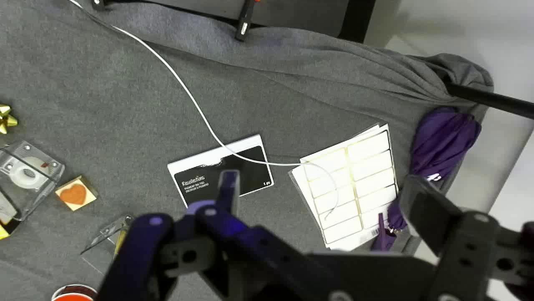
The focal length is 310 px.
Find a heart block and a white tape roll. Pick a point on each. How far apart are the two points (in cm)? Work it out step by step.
Heart block: pixel (76, 193), depth ≈ 58.1 cm
White tape roll: pixel (28, 179), depth ≈ 55.3 cm
Difference in the image plane ≈ 7.6 cm
Depth difference = 58.1 - 55.3 = 2.8 cm
Straight-line distance = √(difference in the image plane² + depth difference²) = √(7.6² + 2.8²) = 8.1 cm
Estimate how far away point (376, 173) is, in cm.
73.0
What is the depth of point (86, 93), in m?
0.532
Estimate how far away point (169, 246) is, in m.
0.104
